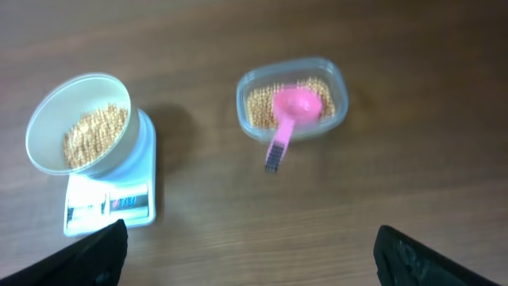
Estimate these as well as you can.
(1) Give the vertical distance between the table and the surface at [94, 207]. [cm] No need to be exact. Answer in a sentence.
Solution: The surface at [94, 207] is 2 cm above the table.
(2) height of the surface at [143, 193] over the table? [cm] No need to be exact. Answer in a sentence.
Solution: The surface at [143, 193] is 2 cm above the table.
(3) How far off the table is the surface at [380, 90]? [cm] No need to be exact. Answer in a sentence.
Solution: Measured up from the table, the surface at [380, 90] is at 0 cm.
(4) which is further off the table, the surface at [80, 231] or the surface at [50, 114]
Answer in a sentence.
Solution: The one that's higher is the surface at [50, 114].
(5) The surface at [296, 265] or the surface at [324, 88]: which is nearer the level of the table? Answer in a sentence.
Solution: Of the surface at [296, 265] and the surface at [324, 88], the surface at [296, 265] is lower.
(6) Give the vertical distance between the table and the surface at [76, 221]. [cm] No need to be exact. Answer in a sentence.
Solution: The surface at [76, 221] is 2 cm above the table.
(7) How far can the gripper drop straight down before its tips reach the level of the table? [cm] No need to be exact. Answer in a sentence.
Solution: The fingertips are 30 cm off the table.
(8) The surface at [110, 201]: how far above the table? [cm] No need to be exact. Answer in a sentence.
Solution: The surface at [110, 201] is 2 cm above the table.
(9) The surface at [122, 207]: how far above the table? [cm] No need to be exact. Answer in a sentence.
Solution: Relative to the table, the height of the surface at [122, 207] is 2 cm.
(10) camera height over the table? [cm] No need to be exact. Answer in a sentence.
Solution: The camera is 40 cm above the table.
